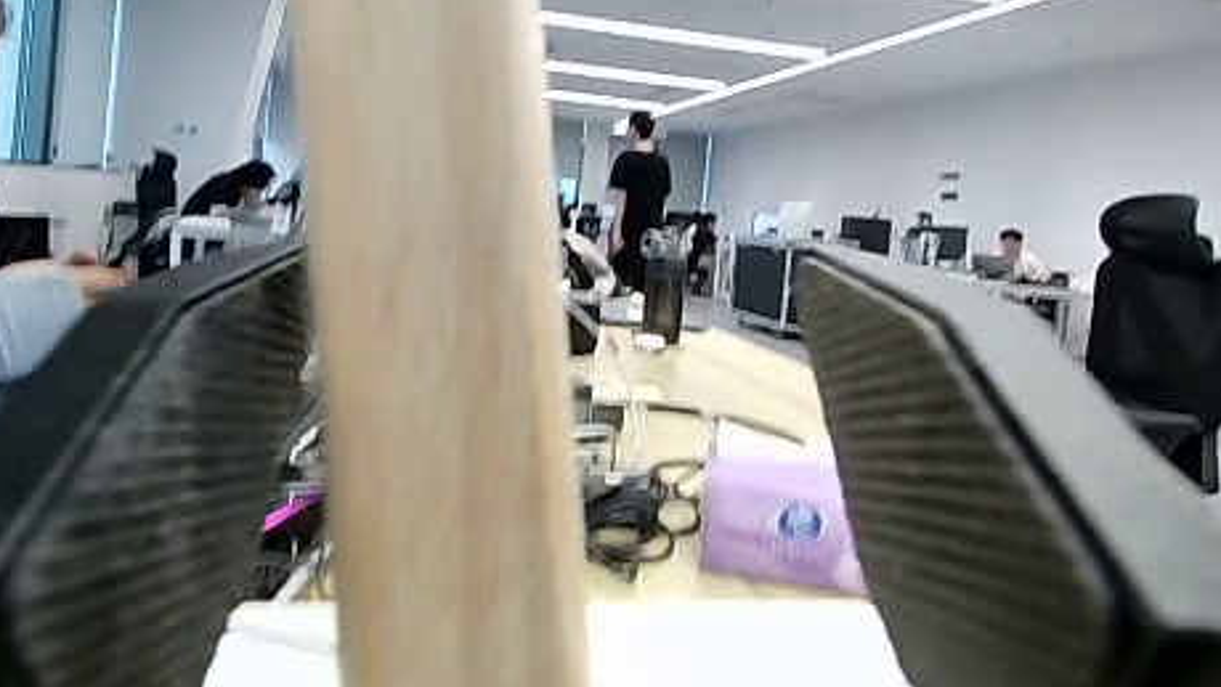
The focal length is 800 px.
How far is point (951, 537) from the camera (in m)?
0.063
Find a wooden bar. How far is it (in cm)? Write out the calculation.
Pixel: (489, 529)
Opposite edges: (326, 356), (561, 337)
Size in pixels = √((561 - 326)² + (356 - 337)²) = 236 px
Actual size ≈ 2.0 cm
Distance from the camera = focal length · actual size / size in pixels = 800 · 2.0 / 236 = 6.8 cm
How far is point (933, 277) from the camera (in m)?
0.076
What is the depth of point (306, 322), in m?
0.090
